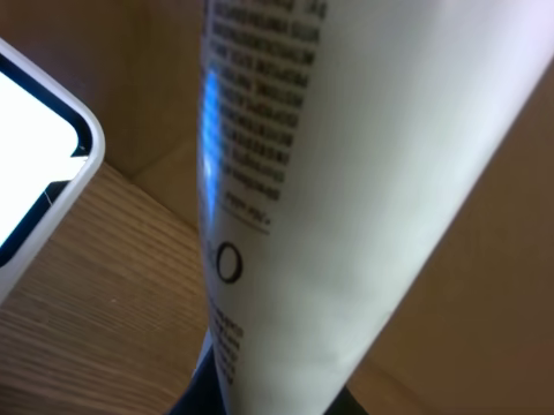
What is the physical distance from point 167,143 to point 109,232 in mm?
77

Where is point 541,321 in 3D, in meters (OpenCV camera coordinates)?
(0.275, 0.118, 0.394)

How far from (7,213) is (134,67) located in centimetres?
12.3

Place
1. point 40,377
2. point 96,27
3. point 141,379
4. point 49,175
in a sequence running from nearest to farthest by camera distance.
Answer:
point 40,377, point 49,175, point 96,27, point 141,379

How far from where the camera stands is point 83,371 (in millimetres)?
75

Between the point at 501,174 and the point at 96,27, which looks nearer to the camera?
the point at 96,27

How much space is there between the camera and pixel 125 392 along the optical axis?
0.777 feet

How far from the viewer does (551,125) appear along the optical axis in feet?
0.734

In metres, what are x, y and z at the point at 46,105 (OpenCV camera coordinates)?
(-0.107, -0.047, 0.169)

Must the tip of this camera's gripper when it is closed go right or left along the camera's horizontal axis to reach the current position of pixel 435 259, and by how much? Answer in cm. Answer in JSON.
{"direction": "right", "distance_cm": 14.4}

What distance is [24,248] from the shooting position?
157mm

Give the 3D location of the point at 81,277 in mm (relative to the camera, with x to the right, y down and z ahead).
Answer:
(-128, 46, 240)

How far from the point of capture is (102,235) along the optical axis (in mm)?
261

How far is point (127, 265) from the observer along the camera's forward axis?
0.269 m

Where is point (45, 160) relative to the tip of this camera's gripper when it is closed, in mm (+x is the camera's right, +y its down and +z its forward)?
(-102, -56, 71)

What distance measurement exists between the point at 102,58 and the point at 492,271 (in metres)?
0.354

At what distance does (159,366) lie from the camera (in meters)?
0.261

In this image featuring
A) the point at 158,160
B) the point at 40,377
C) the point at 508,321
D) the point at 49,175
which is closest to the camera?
the point at 40,377

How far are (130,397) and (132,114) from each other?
189 millimetres

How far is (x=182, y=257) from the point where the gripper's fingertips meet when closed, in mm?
228

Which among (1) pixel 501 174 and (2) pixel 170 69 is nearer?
(2) pixel 170 69

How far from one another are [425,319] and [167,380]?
280 millimetres

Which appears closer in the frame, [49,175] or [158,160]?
[49,175]

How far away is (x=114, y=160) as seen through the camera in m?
0.289

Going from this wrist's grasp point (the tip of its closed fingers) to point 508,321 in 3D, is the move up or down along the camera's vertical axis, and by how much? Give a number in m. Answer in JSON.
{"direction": "down", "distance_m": 0.086}

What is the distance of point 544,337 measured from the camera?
41.5cm
